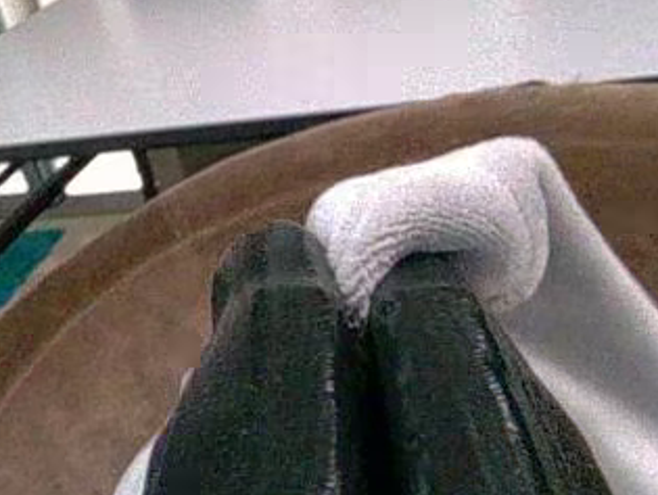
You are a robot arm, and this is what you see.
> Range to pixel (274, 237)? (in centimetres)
8.5 cm
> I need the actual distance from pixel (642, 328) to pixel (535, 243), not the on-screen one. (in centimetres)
2.6 cm
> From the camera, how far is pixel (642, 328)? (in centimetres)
11.3 cm
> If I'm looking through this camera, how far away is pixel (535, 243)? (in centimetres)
9.8 cm
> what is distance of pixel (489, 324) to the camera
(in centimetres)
7.4 cm
